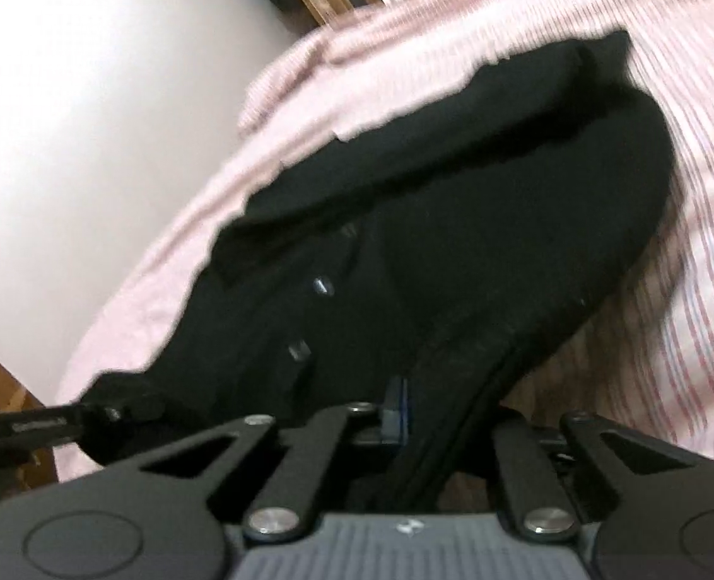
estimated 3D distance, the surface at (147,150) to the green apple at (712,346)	green apple not found
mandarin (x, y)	no mandarin in view
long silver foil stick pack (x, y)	no long silver foil stick pack visible
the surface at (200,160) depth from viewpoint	2.4 metres
